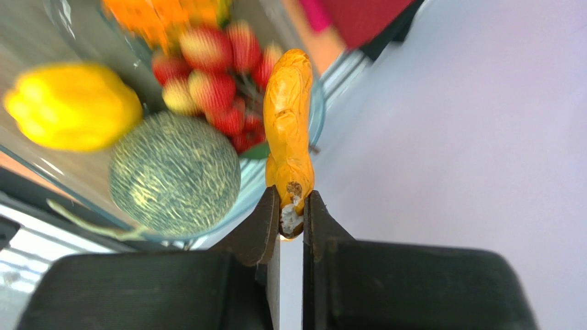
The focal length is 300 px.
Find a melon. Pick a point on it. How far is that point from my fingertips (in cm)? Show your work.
Where the fingertips would meet: pixel (288, 198), depth ~ 14.9 cm
Melon: pixel (174, 173), depth ~ 23.8 cm
Forward = object depth - fingertip depth = 23.8 - 14.9 = 8.9 cm
Right of the fingertips ~ -9.2 cm
Down from the fingertips ~ -0.9 cm
Distance = sqrt(forward**2 + right**2 + down**2) = sqrt(8.9**2 + (-9.2)**2 + (-0.9)**2) = 12.8 cm
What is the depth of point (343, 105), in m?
0.439
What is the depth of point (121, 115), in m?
0.265
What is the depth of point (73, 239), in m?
0.356
